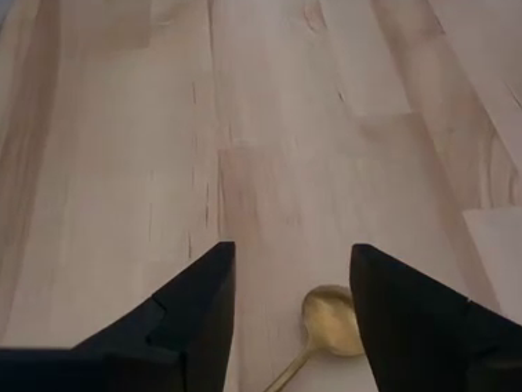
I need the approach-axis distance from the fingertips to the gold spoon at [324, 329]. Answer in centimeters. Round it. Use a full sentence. Along the gripper's pointing direction, the gold spoon at [324, 329] lies ahead of the fingertips by 8 cm.
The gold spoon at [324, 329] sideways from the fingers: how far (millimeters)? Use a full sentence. The sideways correction needed to align the end effector with the gold spoon at [324, 329] is 21 mm to the right.
